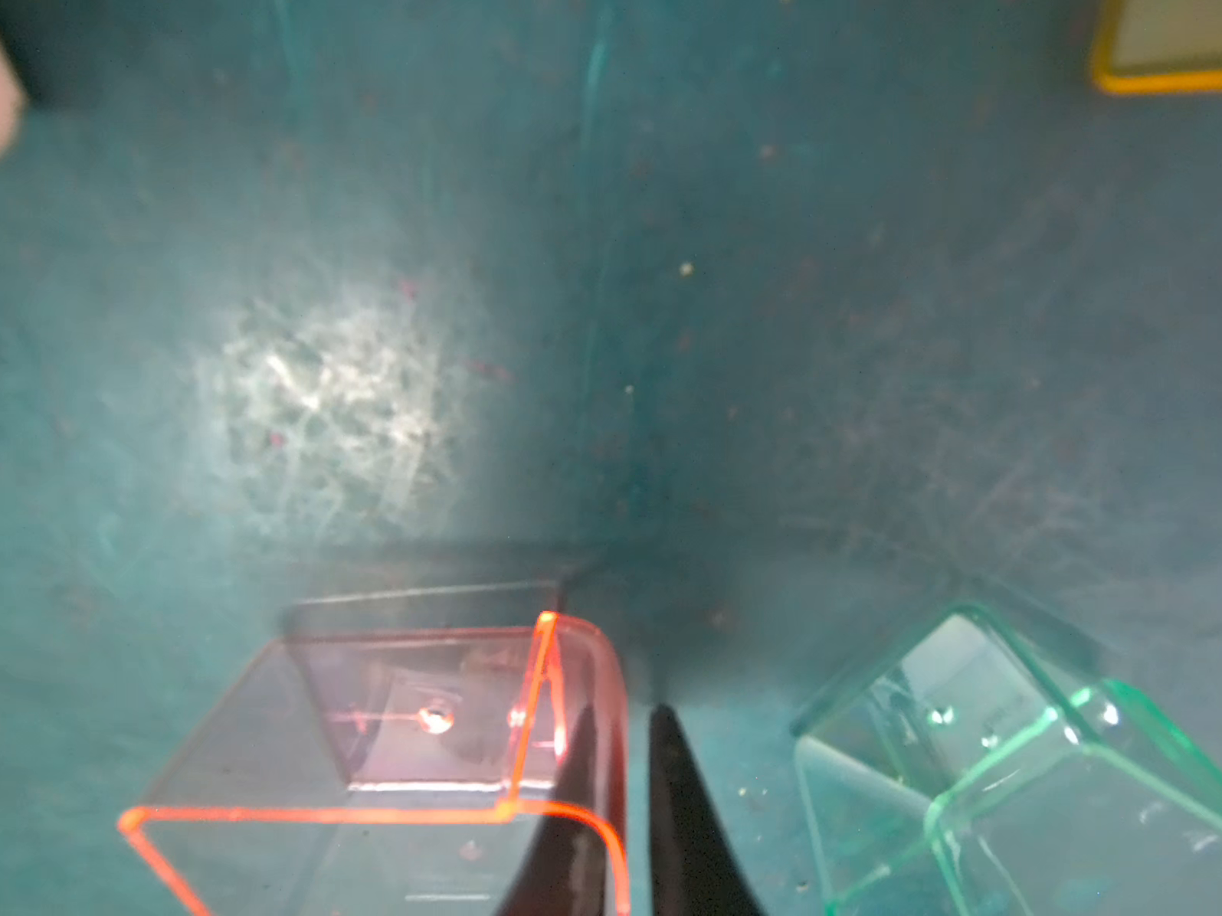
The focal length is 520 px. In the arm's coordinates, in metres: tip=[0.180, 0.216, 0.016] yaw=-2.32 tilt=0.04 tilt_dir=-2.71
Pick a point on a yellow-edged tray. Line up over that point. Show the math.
Yellow-edged tray: at (1215, 44)
Going straight down, the gripper lands at: (619, 709)
Error right in the picture ≈ 0.063 m
Error up in the picture ≈ 0.100 m
Picture right, in the arm's axes = (cos(yaw), sin(yaw)) = (cos(-2.32), sin(-2.32)) = (-0.681, -0.732)
Picture up, in the arm's axes = (-sin(yaw), cos(yaw)) = (0.732, -0.681)
Move = error right × picture right + error up × picture up = 0.063 × (-0.681, -0.732) + 0.100 × (0.732, -0.681) = (0.030, -0.114) m
Goal = tip + move = (0.180, 0.216) + (0.030, -0.114) = (0.210, 0.102) m
Distance to move = √(0.030² + (-0.114)²) = 0.118 m
Lined up before moving (within 0.02 m)? 0.118 ≥ 0.02, so no
